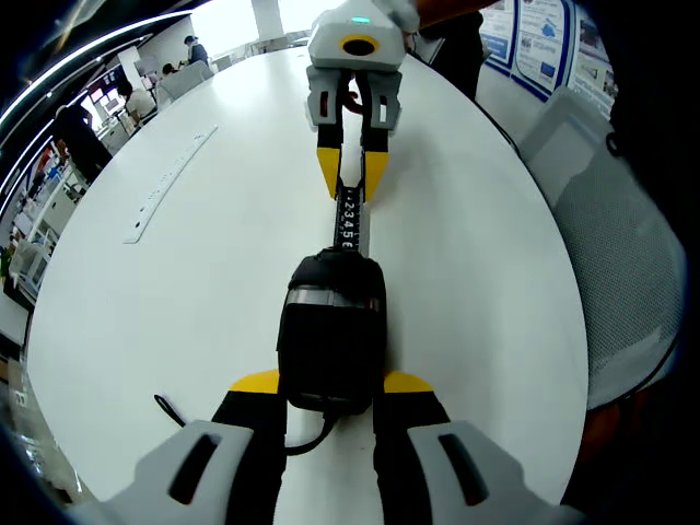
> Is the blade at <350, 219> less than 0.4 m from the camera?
Yes
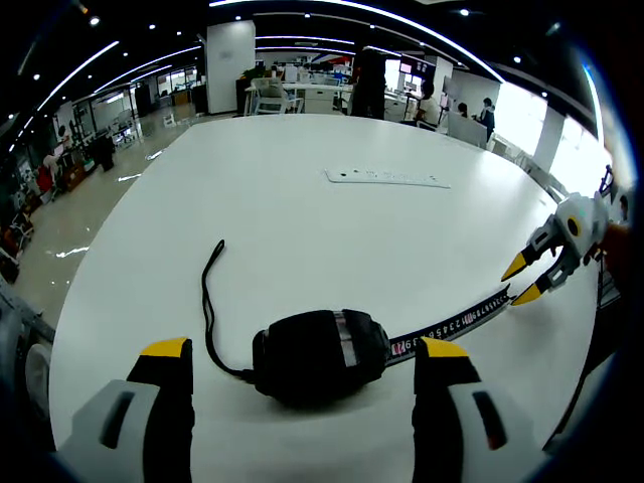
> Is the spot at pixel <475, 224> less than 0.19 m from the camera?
No
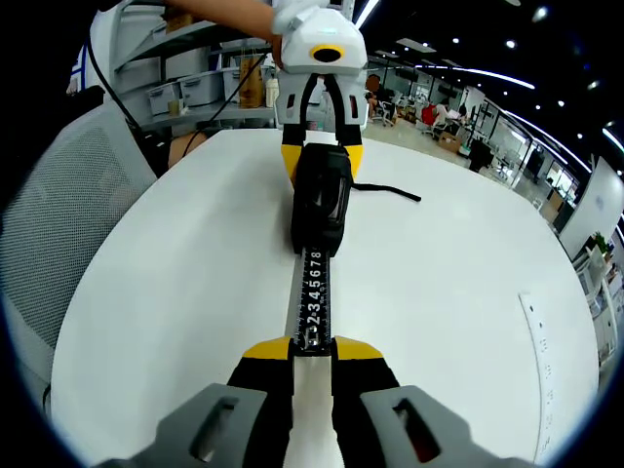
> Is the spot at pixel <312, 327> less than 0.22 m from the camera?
Yes
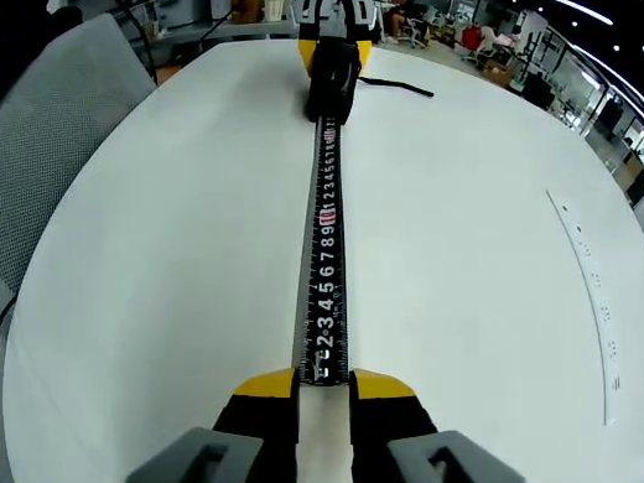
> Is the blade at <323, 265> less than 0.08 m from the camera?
No
